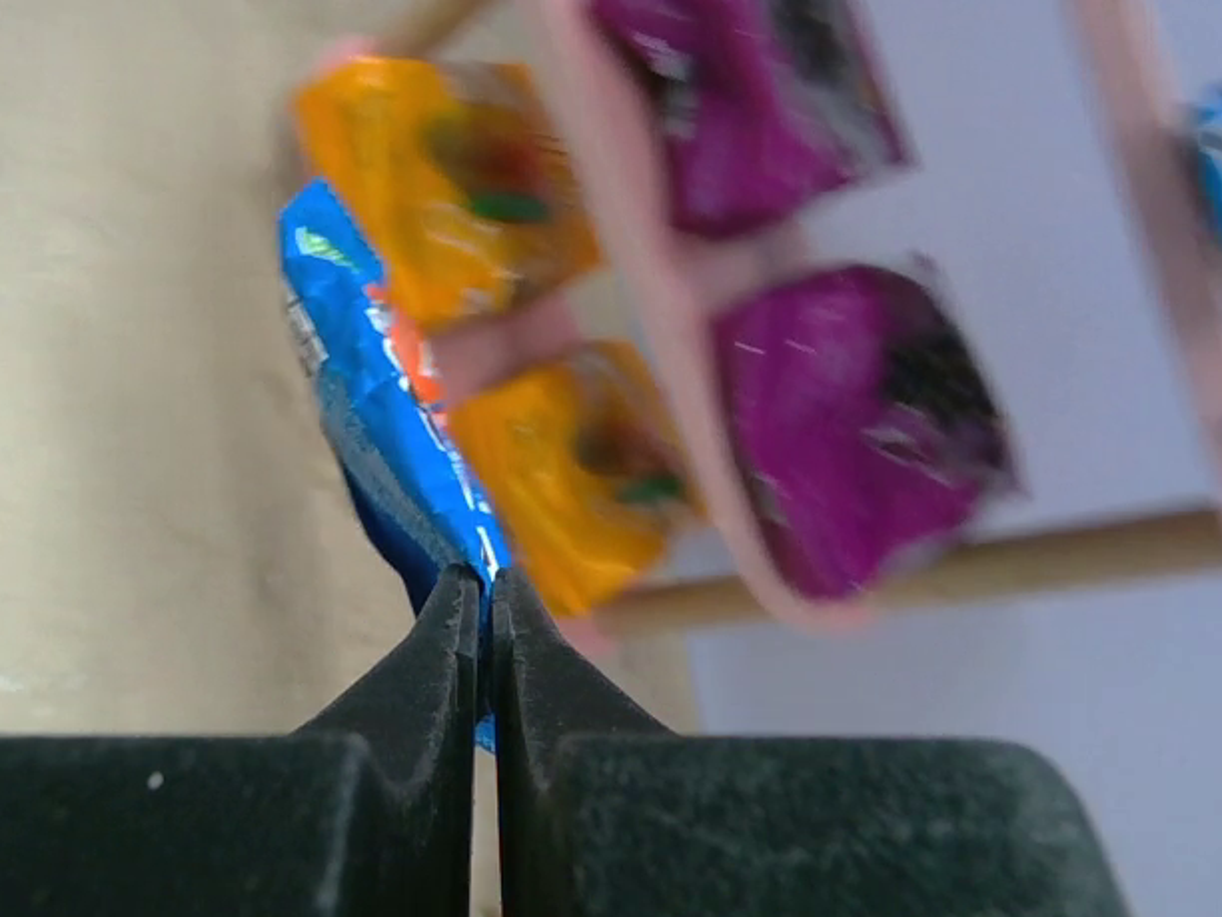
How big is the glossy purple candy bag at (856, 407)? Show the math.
True span ≈ 12.1 cm
Edges: (807, 276), (913, 558)
Span in pixels = √((913 − 807)² + (558 − 276)²) = 301 px
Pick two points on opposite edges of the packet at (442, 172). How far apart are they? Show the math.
True span ≈ 13.3 cm
Edges: (393, 61), (505, 311)
Span in pixels = √((505 − 393)² + (311 − 61)²) = 274 px
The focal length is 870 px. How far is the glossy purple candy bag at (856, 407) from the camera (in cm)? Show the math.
Depth = focal length × true span ÷ span in pixels = 870 × 12.1 ÷ 301 = 35.0 cm
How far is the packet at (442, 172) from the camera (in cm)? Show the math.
Depth = focal length × true span ÷ span in pixels = 870 × 13.3 ÷ 274 = 42.2 cm
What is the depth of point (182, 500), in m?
0.393
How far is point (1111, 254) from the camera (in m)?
0.503
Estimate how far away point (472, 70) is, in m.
0.467
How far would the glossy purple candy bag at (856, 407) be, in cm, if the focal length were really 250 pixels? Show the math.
Depth = focal length × true span ÷ span in pixels = 250 × 12.1 ÷ 301 = 10.0 cm
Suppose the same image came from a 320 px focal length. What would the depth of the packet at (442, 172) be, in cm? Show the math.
Depth = focal length × true span ÷ span in pixels = 320 × 13.3 ÷ 274 = 15.5 cm
